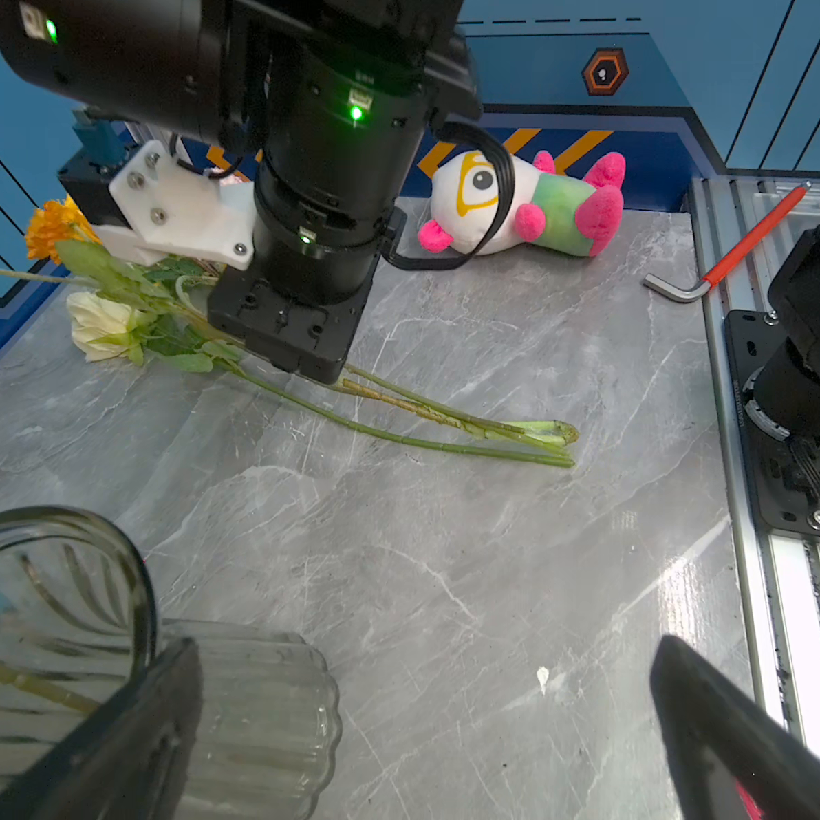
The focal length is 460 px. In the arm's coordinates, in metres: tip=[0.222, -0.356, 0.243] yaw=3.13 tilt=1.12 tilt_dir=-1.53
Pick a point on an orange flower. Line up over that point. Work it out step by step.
Orange flower: at (52, 219)
Going straight down, the gripper lands at: (462, 738)
Gap right in the image ≈ -0.211 m
Gap up in the image ≈ 0.218 m
Image right, in the arm's axes = (cos(yaw), sin(yaw)) = (cos(3.13), sin(3.13)) = (-1.000, 0.012)
Image up, in the arm's axes = (-sin(yaw), cos(yaw)) = (-0.012, -1.000)
Move = gap right × image right + gap up × image up = -0.211 × (-1.000, 0.012) + 0.218 × (-0.012, -1.000) = (0.208, -0.221) m
Goal = tip + move = (0.222, -0.356) + (0.208, -0.221) = (0.430, -0.577) m
Length of the move = √(0.208² + (-0.221)²) = 0.303 m
Lined up before the move (within 0.02 m)? 0.303 ≥ 0.02, so no
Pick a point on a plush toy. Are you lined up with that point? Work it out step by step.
Plush toy: at (565, 213)
Going straight down, the gripper lands at: (462, 738)
Gap right in the image ≈ 0.124 m
Gap up in the image ≈ 0.387 m
Image right, in the arm's axes = (cos(yaw), sin(yaw)) = (cos(3.13), sin(3.13)) = (-1.000, 0.012)
Image up, in the arm's axes = (-sin(yaw), cos(yaw)) = (-0.012, -1.000)
Move = gap right × image right + gap up × image up = 0.124 × (-1.000, 0.012) + 0.387 × (-0.012, -1.000) = (-0.129, -0.386) m
Goal = tip + move = (0.222, -0.356) + (-0.129, -0.386) = (0.093, -0.742) m
Length of the move = √((-0.129)² + (-0.386)²) = 0.407 m
Lined up (within 0.02 m)? 0.407 ≥ 0.02, so no
